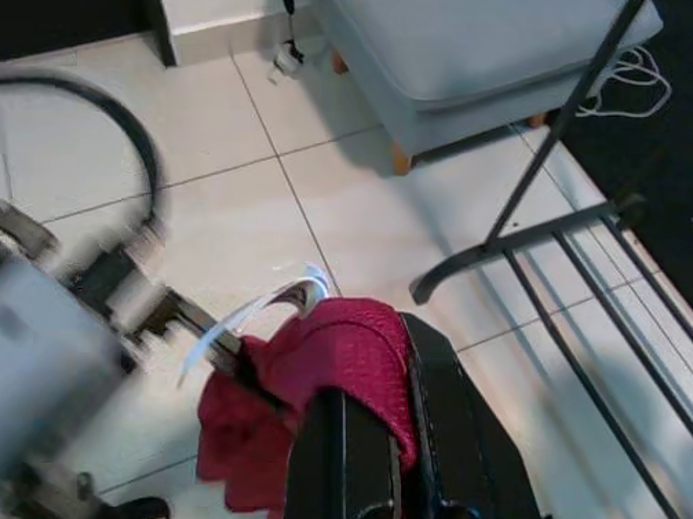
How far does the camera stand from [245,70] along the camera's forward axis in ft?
4.21

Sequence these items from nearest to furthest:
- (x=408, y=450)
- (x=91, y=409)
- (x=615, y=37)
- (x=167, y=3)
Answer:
(x=408, y=450) → (x=91, y=409) → (x=615, y=37) → (x=167, y=3)

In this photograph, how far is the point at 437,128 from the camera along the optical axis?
0.97m

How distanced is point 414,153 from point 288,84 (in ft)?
1.35

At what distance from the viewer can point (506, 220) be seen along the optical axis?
0.86 m

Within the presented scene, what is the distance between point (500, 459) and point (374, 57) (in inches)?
35.99

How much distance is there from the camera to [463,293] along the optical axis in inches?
40.96

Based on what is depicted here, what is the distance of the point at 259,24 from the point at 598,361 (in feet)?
3.31

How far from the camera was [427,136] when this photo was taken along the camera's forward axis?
986 millimetres

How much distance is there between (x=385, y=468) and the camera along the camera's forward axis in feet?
0.21

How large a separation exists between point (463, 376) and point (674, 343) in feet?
3.58

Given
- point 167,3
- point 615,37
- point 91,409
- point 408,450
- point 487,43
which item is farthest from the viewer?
point 167,3

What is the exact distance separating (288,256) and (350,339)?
98.3 cm

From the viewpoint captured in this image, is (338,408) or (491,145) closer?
(338,408)

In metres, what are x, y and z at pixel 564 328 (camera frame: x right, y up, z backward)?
(0.399, -0.126, -1.017)

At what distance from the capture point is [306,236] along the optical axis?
1081 mm

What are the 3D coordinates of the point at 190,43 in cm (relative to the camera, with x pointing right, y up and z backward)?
(-35.1, 48.7, -124.0)

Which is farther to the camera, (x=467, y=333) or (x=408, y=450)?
(x=467, y=333)

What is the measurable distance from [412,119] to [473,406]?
90.0cm

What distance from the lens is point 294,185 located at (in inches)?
44.81

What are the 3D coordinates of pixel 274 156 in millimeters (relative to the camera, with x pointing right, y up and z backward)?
(-151, 219, -1170)

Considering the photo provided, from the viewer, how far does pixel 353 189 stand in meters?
1.14

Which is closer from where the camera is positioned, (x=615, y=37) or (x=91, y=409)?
(x=91, y=409)
